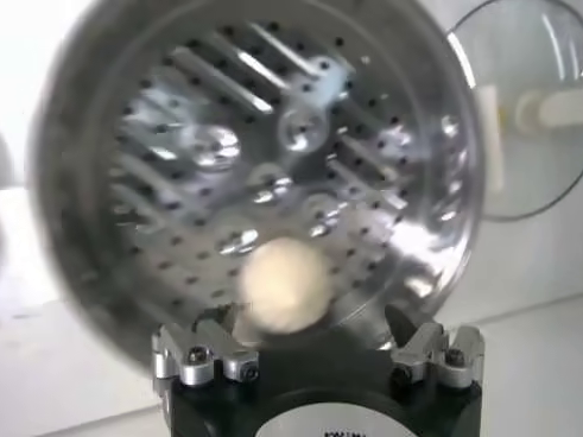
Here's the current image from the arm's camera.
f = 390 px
[request] Which is nearest the camera out of the spot at pixel x=365, y=331 and the spot at pixel x=97, y=311?
[reply] The spot at pixel x=97, y=311.
[request] Where along the depth axis is the spot at pixel x=298, y=77, counting from the camera, in cm?
[reply] About 30.9 cm.
[request] What's the depth to the spot at pixel x=338, y=151, in cm?
[reply] About 32.8 cm.
[request] Roughly how much farther back than the spot at pixel x=242, y=169 is the spot at pixel x=20, y=35, in cm?
[reply] About 7.7 cm.
[request] How far from the camera would you say the spot at pixel x=203, y=255 is, in cm?
[reply] About 32.4 cm.
[request] Determine the distance from the spot at pixel x=20, y=35 to the spot at pixel x=298, y=77. Report lengths in cm.
[reply] About 30.1 cm.
